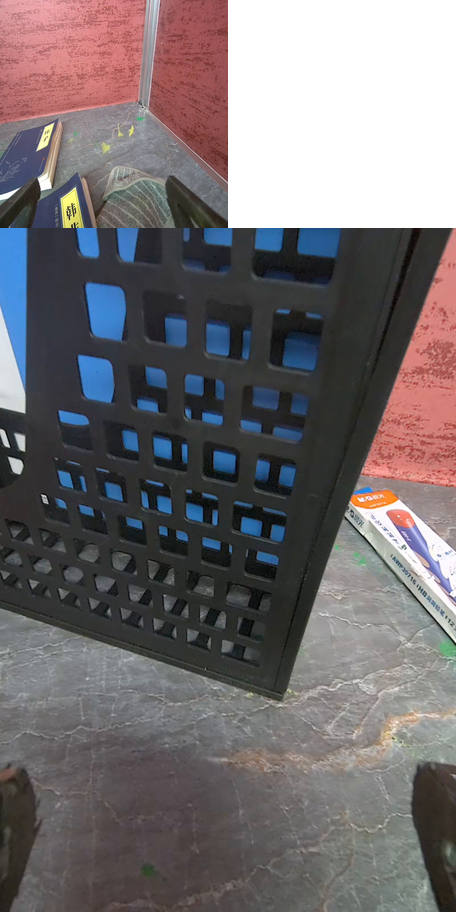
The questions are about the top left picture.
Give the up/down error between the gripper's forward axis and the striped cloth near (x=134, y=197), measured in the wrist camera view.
12.5 cm down.
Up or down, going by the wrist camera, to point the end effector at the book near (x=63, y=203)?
Down.
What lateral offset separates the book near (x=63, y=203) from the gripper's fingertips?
5.7 cm to the left.
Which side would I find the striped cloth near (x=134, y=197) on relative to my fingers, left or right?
Right.
